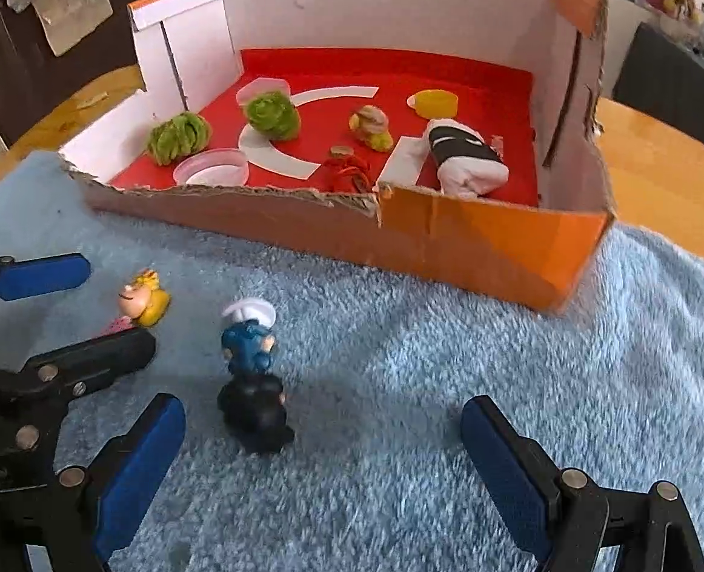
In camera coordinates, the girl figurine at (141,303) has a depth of 5.1in.
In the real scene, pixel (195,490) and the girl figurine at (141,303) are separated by 2.9in, point to point.
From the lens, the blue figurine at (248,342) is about 4.4in away.
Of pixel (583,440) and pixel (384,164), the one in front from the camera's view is pixel (583,440).
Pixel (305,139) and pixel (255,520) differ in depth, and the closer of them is pixel (255,520).
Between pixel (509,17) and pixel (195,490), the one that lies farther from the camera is pixel (509,17).
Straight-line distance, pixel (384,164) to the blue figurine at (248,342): 4.7in.
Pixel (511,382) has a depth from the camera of 4.4in.
